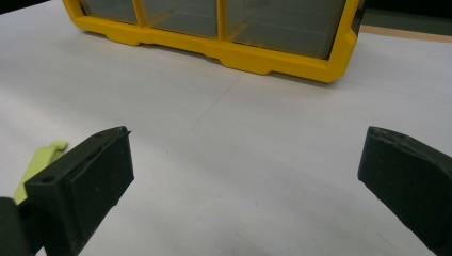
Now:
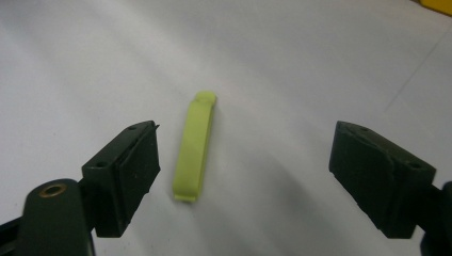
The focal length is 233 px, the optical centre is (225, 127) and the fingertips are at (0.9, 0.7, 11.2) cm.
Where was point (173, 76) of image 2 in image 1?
[34, 135]
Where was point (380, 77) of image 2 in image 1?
[191, 110]
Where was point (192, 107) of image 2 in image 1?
[38, 152]
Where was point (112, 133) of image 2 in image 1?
out of view
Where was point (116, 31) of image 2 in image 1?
out of view
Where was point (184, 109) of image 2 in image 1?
[33, 155]
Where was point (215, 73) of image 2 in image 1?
[71, 127]
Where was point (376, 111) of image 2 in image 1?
[186, 131]
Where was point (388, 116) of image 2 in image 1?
[193, 133]
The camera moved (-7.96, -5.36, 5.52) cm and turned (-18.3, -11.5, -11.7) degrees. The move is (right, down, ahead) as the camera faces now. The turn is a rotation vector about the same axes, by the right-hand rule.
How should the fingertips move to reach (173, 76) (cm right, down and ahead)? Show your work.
Match in image 1: (34, 135)
Lens distortion: small
With the camera's turn undone = (34, 135) rotated by (18.3, 11.5, 11.7) degrees = (102, 30)
Parallax in x = 102 - 173 = -71 px
Pixels from centre = 102 - 225 = -123 px
Depth = (focal length * move right - pixels from centre * move ahead) / parallax = (233 * (-7.96) - (-123) * 5.52) / (-71) = (-1854.68 - (-678.96)) / (-71) = -1175.72 / (-71) = 16.6 cm
Right of the camera = (x - centre x) * depth / focal length = (173 - 225) * 16.6 / 233 = -3.7 cm
Down from the camera = (y - centre y) * depth / focal length = (76 - 127) * 16.6 / 233 = -3.6 cm
Offset = (right, down, depth) - fingertips = (-3.7, -3.6, 16.6) - (0.9, 0.7, 11.2) = (-4.6, -4.3, 5.4) cm
Between the fingers? no
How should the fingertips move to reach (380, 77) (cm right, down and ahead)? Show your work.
Match in image 1: (191, 110)
Lens distortion: small
With the camera's turn undone = (191, 110) rotated by (18.3, 11.5, 11.7) degrees = (250, 29)
Parallax in x = 250 - 380 = -130 px
Pixels from centre = 250 - 225 = 25 px
Depth = (focal length * move right - pixels from centre * move ahead) / parallax = (233 * (-7.96) - 25 * 5.52) / (-130) = (-1854.68 - 138) / (-130) = -1992.68 / (-130) = 15.3 cm
Right of the camera ~ 10.3 cm
Down from the camera ~ -3.4 cm
Offset = (right, down, depth) - fingertips = (10.3, -3.4, 15.3) - (0.9, 0.7, 11.2) = (9.4, -4.1, 4.1) cm
Between the fingers? no
